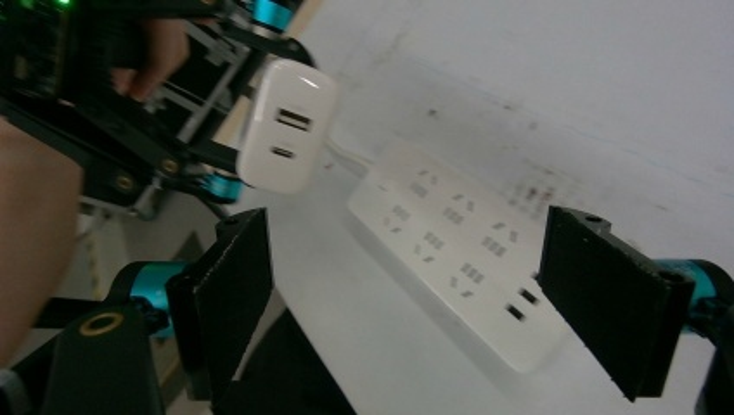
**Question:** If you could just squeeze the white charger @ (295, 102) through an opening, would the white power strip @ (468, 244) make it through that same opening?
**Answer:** no

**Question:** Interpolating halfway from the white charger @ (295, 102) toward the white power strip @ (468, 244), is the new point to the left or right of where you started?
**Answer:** right

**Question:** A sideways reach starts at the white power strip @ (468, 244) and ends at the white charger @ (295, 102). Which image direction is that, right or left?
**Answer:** left

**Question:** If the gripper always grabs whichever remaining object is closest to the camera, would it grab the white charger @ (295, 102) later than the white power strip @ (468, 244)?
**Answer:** no

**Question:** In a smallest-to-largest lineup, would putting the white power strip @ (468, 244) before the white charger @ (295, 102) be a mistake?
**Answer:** yes

